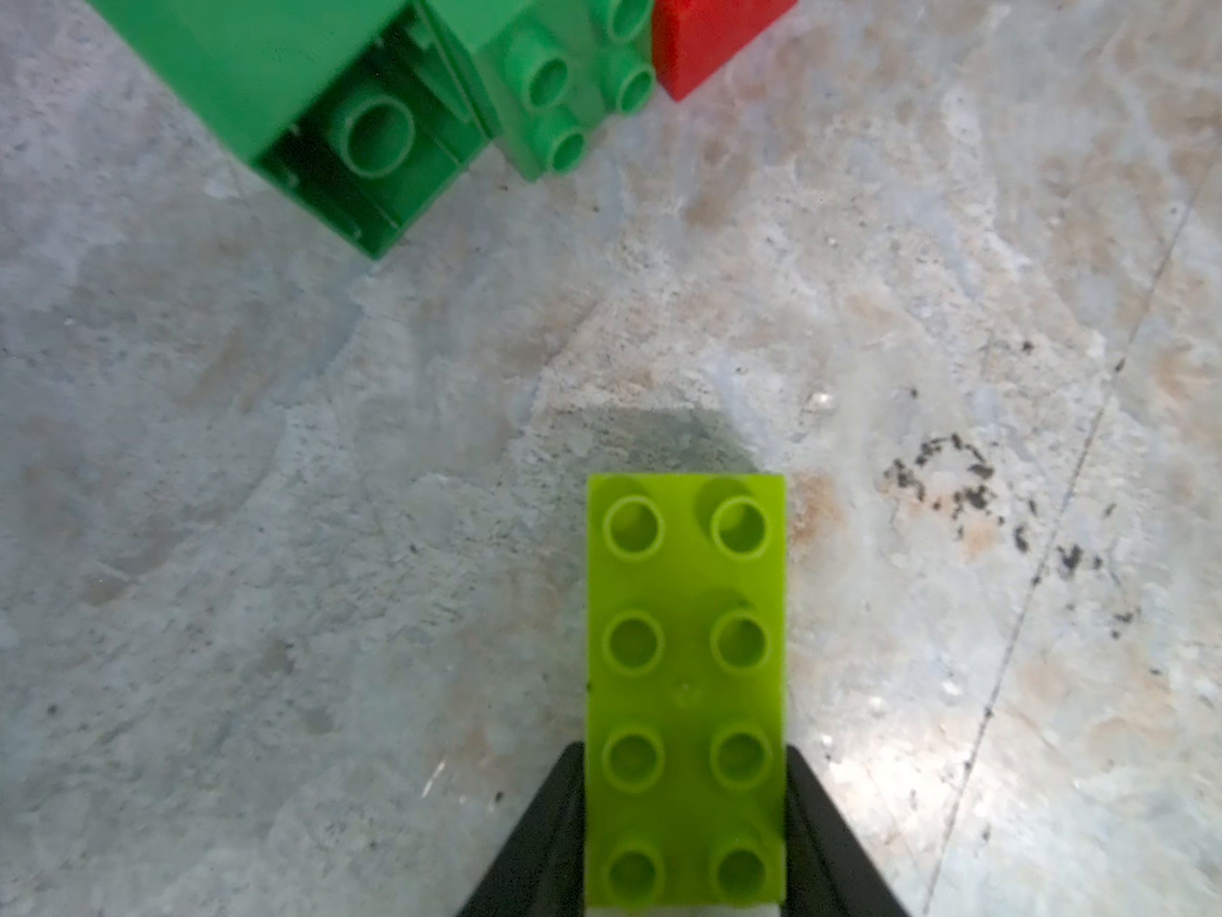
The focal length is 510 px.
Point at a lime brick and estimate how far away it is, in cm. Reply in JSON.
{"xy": [685, 634], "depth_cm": 7.8}
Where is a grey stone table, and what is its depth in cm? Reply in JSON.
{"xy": [274, 476], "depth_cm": 9.7}
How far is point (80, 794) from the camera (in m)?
0.10
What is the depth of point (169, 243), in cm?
9.7
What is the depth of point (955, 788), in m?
0.10
